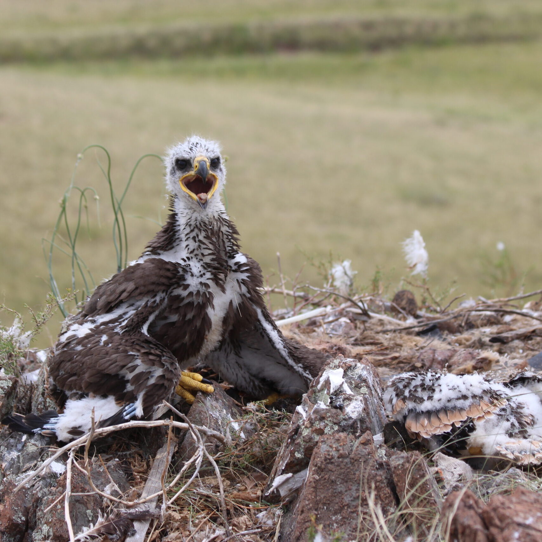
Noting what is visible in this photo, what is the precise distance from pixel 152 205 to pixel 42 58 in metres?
16.2

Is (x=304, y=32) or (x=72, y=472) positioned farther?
(x=304, y=32)

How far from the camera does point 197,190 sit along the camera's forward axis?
3.29 m

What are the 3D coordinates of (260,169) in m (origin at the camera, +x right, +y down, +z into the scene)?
(-0.30, -2.82, 17.16)

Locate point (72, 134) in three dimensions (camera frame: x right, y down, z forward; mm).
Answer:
(-5443, -3748, 16859)

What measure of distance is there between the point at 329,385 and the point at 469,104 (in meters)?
24.1

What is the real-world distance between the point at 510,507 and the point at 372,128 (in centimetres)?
2000

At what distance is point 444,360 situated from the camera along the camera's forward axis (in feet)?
11.6

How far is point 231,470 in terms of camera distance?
8.83 ft

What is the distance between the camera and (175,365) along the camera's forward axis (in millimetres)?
2732

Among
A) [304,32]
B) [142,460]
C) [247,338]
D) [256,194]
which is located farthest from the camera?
[304,32]

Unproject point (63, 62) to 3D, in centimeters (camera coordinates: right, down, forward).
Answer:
(-884, -892, 2628)

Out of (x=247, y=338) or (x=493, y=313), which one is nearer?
(x=247, y=338)

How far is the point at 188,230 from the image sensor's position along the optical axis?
314 cm

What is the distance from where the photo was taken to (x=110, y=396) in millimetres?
2656

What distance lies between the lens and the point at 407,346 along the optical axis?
12.9 feet

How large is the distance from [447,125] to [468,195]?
19.8ft

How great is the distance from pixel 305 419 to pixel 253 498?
39 cm

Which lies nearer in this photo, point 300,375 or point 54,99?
point 300,375

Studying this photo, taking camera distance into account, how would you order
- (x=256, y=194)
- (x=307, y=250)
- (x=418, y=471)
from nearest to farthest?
1. (x=418, y=471)
2. (x=307, y=250)
3. (x=256, y=194)

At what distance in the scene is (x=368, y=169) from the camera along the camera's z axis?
17859 millimetres

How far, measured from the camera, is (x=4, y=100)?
17.8m

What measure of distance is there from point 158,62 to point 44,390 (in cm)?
2672
